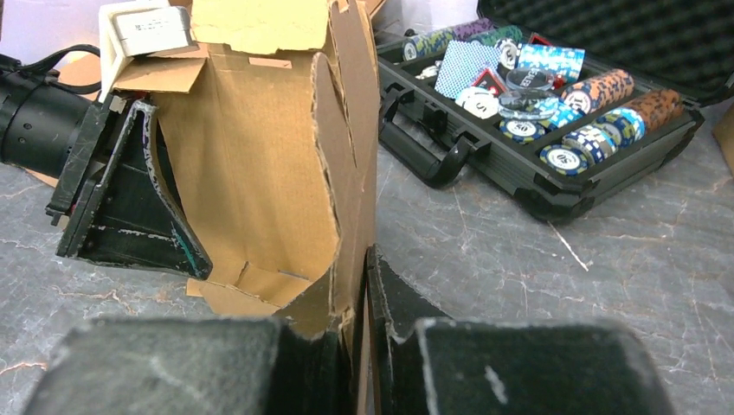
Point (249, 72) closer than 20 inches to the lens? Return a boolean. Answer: True
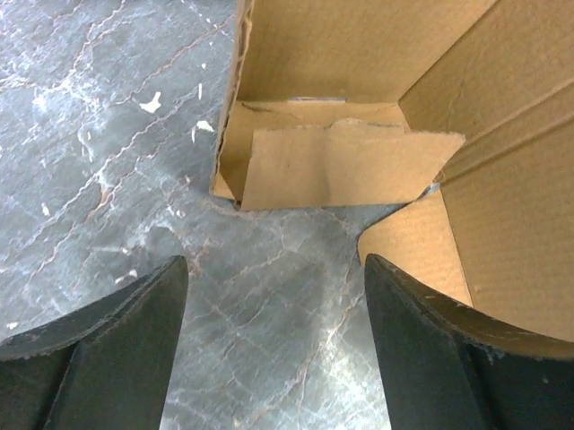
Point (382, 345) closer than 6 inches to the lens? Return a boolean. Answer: True
